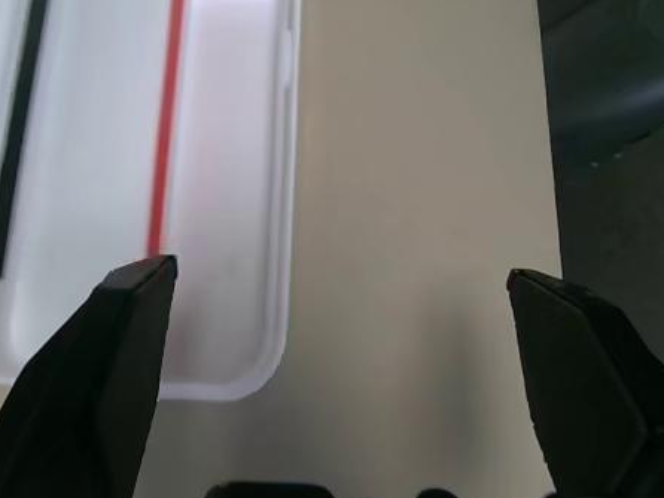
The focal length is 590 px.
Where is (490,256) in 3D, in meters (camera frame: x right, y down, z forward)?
(0.043, 0.002, 0.163)

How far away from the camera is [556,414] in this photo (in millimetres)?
102

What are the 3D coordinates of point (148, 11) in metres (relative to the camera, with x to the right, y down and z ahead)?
(-0.061, -0.079, 0.192)

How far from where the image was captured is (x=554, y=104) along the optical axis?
15.04 inches

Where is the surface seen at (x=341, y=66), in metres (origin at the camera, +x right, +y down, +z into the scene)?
(0.003, -0.058, 0.186)

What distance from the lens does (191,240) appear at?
0.555 ft

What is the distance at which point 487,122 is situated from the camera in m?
0.18

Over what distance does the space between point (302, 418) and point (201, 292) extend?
45 millimetres

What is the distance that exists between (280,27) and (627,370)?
0.15 metres

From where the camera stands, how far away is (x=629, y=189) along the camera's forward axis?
0.91m

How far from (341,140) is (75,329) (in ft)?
0.36

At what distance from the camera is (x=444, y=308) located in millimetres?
160

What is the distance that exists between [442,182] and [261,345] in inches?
2.74

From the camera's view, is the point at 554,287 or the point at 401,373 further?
the point at 401,373

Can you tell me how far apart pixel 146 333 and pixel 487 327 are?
0.09 metres

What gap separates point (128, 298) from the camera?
9.6cm

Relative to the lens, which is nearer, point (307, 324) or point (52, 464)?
point (52, 464)

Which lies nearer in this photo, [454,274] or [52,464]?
[52,464]

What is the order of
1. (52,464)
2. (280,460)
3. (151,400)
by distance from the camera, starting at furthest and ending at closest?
(280,460) > (151,400) > (52,464)

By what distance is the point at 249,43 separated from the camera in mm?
188

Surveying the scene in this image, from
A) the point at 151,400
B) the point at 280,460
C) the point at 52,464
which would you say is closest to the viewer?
the point at 52,464

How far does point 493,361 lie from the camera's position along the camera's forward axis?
0.15 m

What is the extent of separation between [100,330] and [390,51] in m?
0.13
